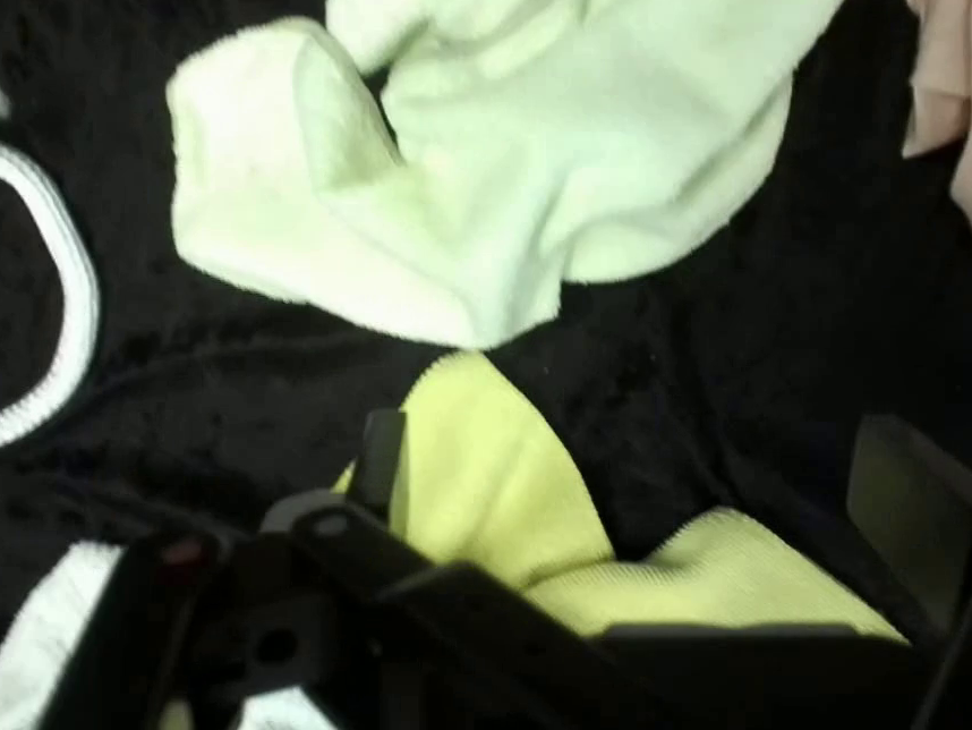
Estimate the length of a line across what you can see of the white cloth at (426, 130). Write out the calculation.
True size ~ 22.3 cm
Endpoints: (175, 130), (782, 130)
Apparent size = 782 - 175 = 607 px
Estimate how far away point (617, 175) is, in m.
0.229
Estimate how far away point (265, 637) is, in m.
0.112
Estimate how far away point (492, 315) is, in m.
0.254
